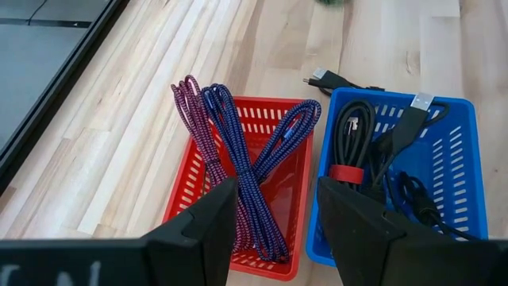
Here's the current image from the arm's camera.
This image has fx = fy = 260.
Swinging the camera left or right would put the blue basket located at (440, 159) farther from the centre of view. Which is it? Left.
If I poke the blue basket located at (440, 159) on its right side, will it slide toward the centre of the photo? Yes.
